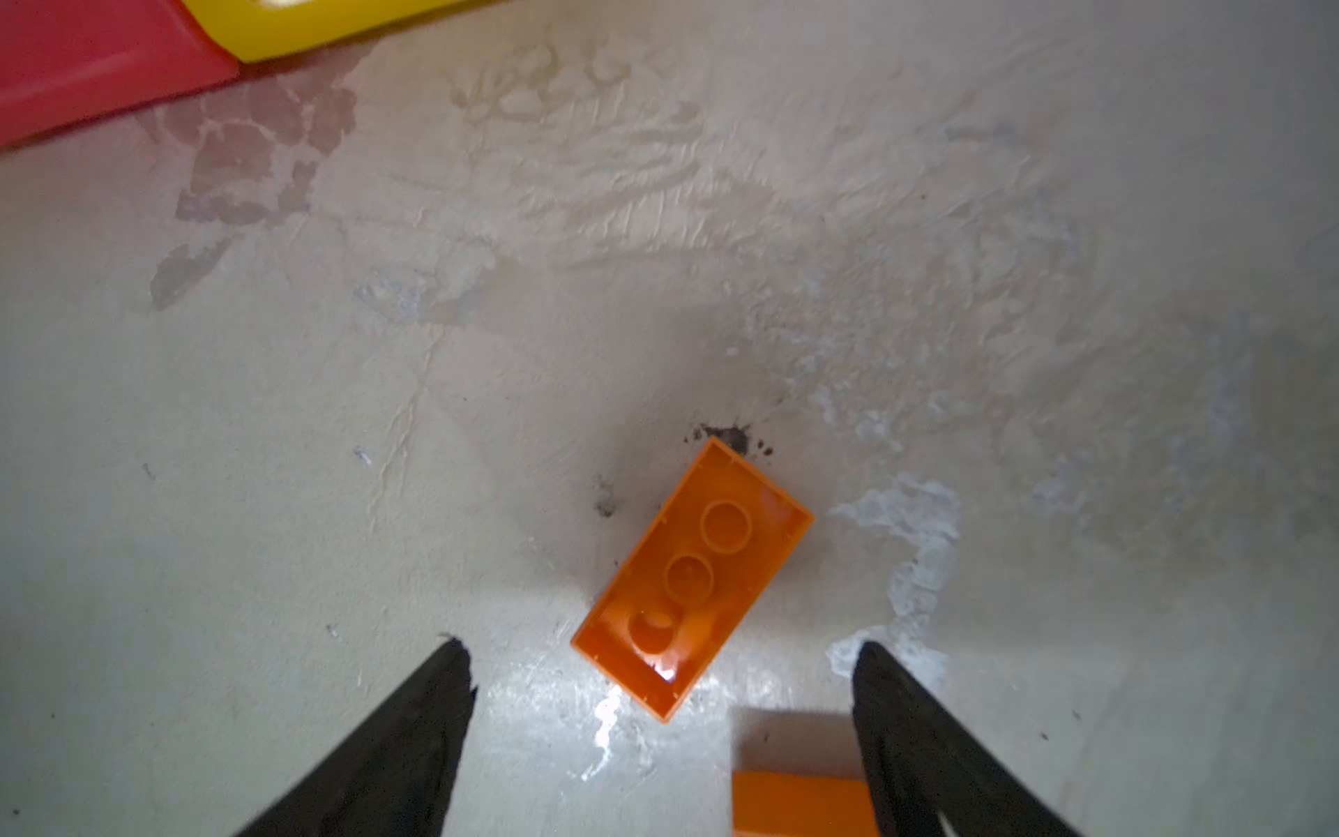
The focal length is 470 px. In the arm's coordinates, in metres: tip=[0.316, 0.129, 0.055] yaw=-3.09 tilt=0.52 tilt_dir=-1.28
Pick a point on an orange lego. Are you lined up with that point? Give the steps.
Orange lego: pixel (722, 536)
Going straight down, the gripper lands at: (679, 622)
Gap right in the picture: about 0.011 m
Gap up in the picture: about 0.022 m
Picture right, in the arm's axes = (cos(yaw), sin(yaw)) = (cos(-3.09), sin(-3.09)) = (-0.999, -0.052)
Picture up, in the arm's axes = (-sin(yaw), cos(yaw)) = (0.052, -0.999)
Move = gap right * picture right + gap up * picture up = 0.011 * (-0.999, -0.052) + 0.022 * (0.052, -0.999) = (-0.010, -0.023) m
New position = tip + move = (0.316, 0.129) + (-0.010, -0.023) = (0.306, 0.106) m
Length of the move = sqrt((-0.010)^2 + (-0.023)^2) = 0.025 m
Lined up (within 0.02 m)? 0.025 >= 0.02, so no
